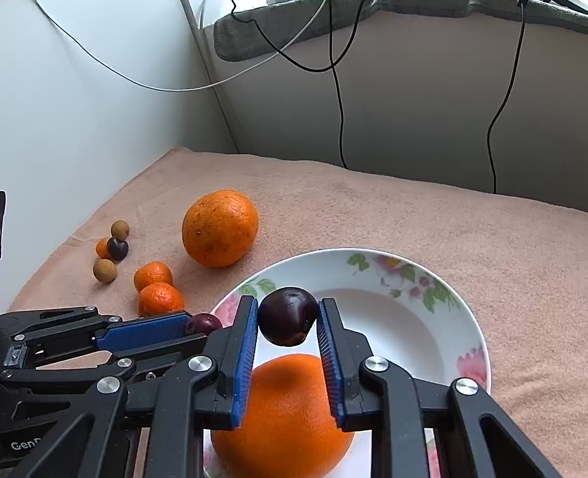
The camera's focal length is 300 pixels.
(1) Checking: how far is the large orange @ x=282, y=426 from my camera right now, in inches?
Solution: 4.1 inches, roughly.
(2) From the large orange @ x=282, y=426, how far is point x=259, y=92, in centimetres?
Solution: I get 50.3 centimetres.
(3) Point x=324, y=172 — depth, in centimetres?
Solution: Approximately 33.5 centimetres.
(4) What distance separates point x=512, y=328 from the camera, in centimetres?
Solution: Roughly 16.2 centimetres from the viewpoint.
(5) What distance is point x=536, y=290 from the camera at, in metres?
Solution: Depth: 0.172 metres.
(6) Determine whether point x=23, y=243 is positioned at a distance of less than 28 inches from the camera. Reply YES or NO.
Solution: YES.
